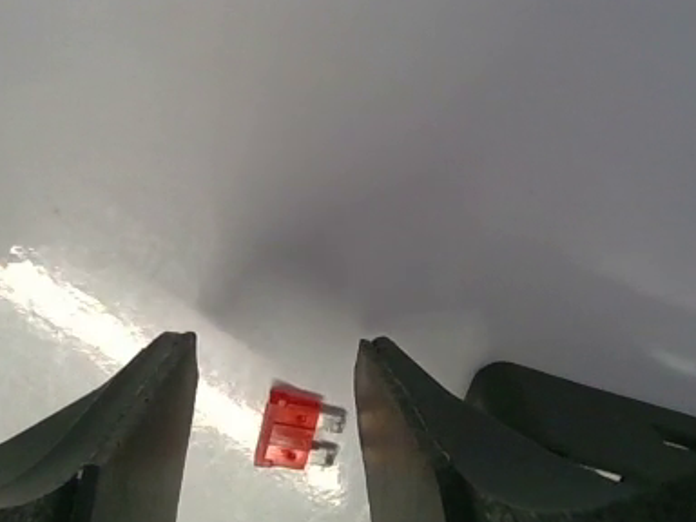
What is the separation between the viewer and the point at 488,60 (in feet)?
0.47

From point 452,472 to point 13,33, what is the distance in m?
0.12

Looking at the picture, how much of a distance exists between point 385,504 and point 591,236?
0.253 feet

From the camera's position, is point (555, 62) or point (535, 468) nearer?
point (535, 468)

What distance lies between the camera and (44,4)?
138mm

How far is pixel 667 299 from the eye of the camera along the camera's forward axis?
0.529 ft

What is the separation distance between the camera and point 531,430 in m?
0.14

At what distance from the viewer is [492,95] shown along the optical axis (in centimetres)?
14.6

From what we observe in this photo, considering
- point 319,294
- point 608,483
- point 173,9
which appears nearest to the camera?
point 608,483

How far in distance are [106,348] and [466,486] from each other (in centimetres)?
11.3

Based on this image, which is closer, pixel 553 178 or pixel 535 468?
pixel 535 468

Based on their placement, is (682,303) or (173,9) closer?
(173,9)

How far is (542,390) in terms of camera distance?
15.5cm

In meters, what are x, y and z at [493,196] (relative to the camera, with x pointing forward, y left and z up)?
(0.153, -0.030, 0.014)

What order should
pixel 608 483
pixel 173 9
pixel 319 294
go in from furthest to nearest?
pixel 319 294
pixel 173 9
pixel 608 483

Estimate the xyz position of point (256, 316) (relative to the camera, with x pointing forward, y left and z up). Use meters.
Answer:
(0.160, 0.021, -0.012)

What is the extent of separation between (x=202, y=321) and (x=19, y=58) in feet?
0.22

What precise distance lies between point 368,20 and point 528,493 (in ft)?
0.33

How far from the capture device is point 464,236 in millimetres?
156

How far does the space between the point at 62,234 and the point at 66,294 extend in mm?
14

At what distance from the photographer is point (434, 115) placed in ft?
0.48

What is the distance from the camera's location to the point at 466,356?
6.48 inches

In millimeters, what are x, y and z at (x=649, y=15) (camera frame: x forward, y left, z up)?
(142, -58, 47)
